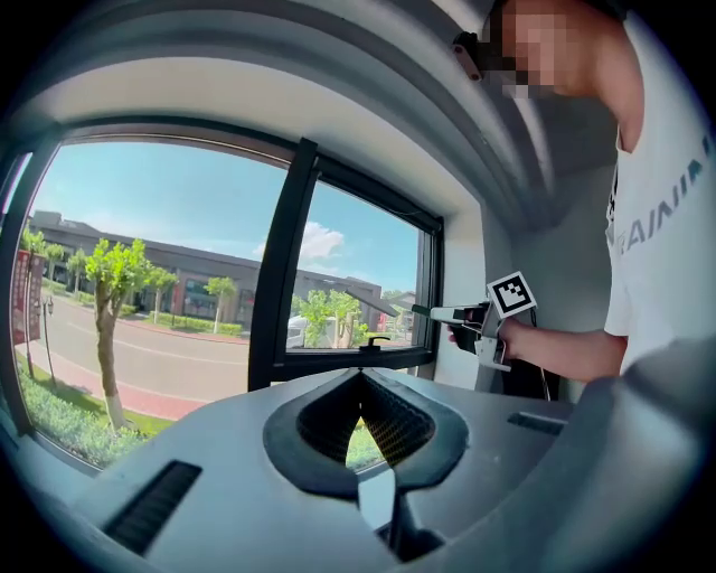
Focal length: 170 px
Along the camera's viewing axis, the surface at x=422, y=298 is 1047 mm out.
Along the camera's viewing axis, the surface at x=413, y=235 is 1064 mm out.
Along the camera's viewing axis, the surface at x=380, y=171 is 746 mm out.
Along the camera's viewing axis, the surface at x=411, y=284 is 1032 mm out.
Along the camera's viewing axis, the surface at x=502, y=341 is 232 mm out.
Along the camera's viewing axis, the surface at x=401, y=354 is 841 mm out.
